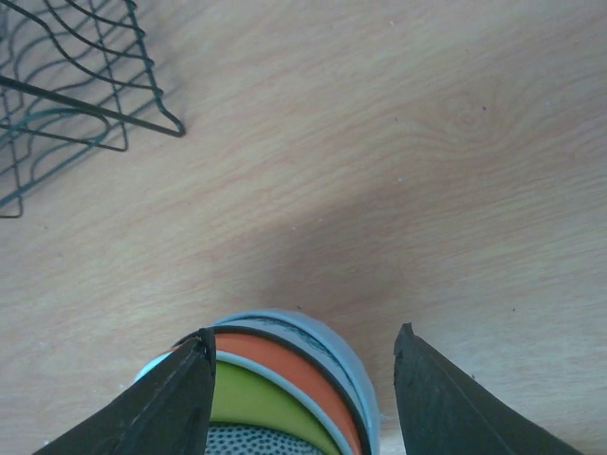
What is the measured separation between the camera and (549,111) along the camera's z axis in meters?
0.200

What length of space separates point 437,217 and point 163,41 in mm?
259

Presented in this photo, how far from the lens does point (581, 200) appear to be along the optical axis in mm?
193

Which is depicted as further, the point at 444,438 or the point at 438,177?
the point at 438,177

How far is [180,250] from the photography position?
0.292 m

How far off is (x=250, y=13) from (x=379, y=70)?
0.112 meters

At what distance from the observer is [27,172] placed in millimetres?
368

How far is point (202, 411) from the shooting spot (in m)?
0.085

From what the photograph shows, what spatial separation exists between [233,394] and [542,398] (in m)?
0.168

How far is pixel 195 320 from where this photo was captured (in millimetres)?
285

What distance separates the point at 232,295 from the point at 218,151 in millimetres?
108

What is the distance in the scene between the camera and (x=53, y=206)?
1.156ft

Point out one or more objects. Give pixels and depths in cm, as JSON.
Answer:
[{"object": "stacked bowls", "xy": [275, 365], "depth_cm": 14.9}]

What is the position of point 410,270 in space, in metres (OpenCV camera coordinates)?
(0.066, 0.028, 0.225)

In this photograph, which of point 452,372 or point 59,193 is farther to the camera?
point 59,193

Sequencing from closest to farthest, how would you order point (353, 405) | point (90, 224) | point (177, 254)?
point (353, 405) < point (177, 254) < point (90, 224)

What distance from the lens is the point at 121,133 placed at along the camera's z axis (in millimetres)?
321

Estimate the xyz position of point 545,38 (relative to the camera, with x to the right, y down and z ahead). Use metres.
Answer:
(0.134, -0.102, 0.202)
